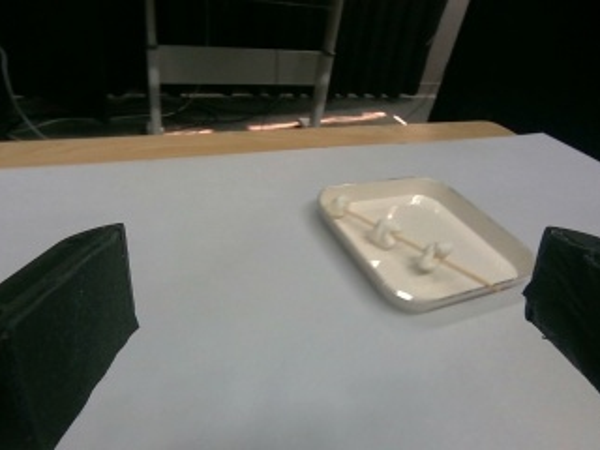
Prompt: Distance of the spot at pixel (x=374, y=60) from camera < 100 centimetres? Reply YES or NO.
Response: NO.

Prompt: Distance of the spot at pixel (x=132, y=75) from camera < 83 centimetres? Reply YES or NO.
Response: NO.

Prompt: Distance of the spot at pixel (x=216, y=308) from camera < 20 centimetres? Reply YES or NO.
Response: NO.

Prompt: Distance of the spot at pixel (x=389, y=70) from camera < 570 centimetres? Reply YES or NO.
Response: YES.

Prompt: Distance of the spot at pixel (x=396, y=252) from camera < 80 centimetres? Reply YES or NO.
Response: YES.

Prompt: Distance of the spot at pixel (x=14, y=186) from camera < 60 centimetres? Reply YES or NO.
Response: YES.

